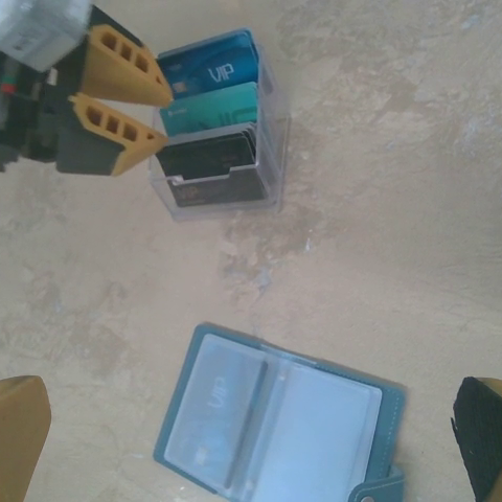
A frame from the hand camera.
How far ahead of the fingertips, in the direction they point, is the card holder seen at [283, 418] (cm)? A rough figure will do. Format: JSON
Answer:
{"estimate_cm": 12}
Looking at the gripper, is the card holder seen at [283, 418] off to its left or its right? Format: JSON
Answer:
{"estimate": "right"}
